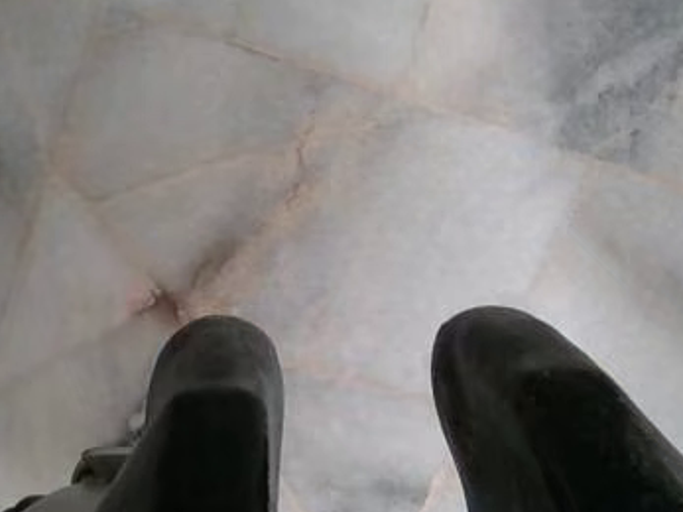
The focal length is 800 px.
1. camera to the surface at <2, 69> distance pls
approx. 0.647 m
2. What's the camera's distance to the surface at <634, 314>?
approx. 0.702 m
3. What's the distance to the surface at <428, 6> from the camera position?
approx. 0.689 m
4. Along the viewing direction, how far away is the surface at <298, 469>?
approx. 0.655 m
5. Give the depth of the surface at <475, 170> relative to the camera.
approx. 0.685 m
